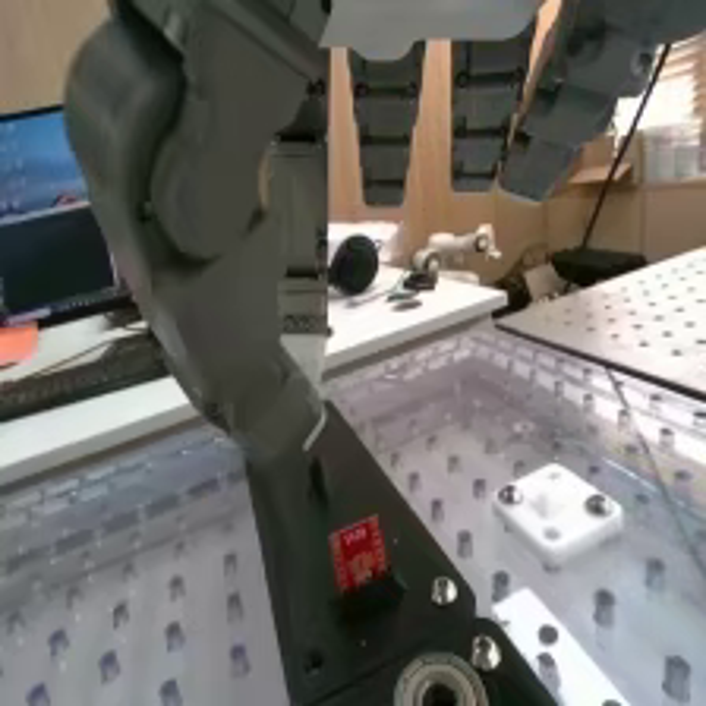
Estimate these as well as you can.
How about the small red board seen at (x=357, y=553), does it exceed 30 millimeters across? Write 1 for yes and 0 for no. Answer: 0
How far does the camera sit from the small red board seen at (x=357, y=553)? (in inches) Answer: About 6.4 inches
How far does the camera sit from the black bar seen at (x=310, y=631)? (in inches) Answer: About 6.1 inches
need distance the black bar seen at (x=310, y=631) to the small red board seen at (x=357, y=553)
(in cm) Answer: About 2.7 centimeters
